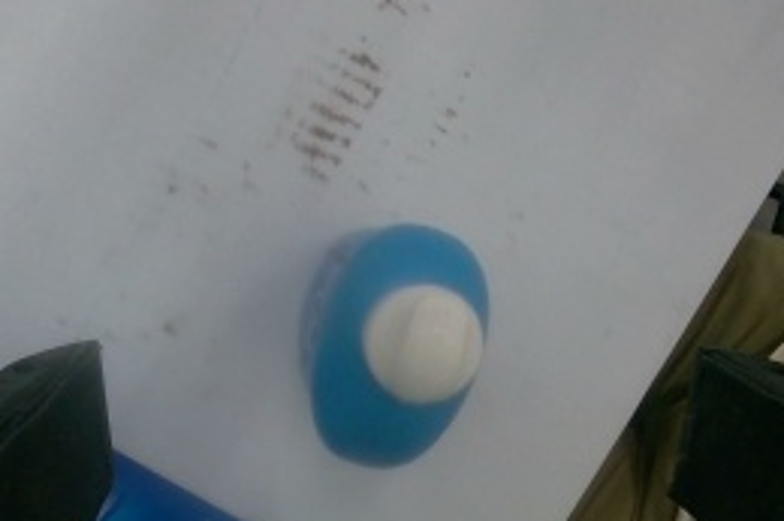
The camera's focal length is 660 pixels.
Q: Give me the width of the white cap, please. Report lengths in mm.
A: roughly 31 mm
